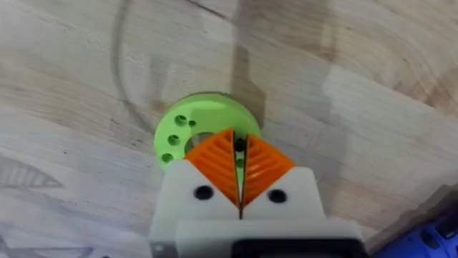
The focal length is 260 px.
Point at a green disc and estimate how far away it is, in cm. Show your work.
Location: (204, 129)
Opposite edges: (154, 137), (247, 109)
Apparent size = √((247 - 154)² + (137 - 109)²) = 97 px
True size ≈ 7.6 cm
Depth = focal length × true size / apparent size = 260 × 7.6 / 97 = 20.4 cm
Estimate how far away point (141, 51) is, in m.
0.19
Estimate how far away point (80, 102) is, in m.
0.22
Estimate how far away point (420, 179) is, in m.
0.25
